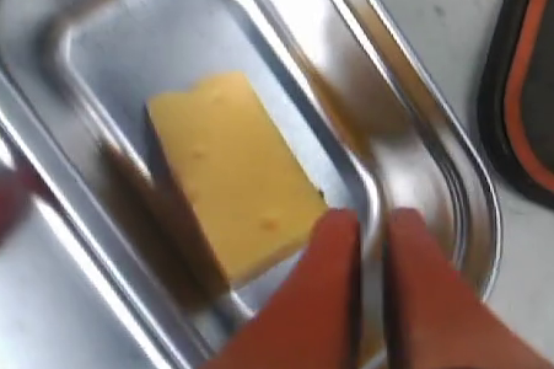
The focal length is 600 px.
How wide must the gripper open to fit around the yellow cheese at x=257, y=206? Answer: 3.2 cm
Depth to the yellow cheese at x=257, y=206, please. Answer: 16.9 cm
